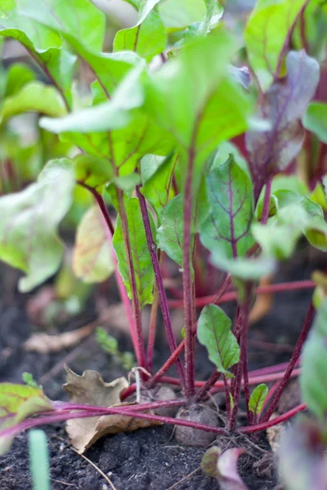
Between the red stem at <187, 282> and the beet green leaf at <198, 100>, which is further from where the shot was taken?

red stem

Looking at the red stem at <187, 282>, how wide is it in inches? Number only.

0.2

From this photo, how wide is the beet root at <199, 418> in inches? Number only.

1.4

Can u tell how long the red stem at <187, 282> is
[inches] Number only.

8.0

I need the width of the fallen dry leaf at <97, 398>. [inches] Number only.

2.5

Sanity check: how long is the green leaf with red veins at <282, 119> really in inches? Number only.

4.4

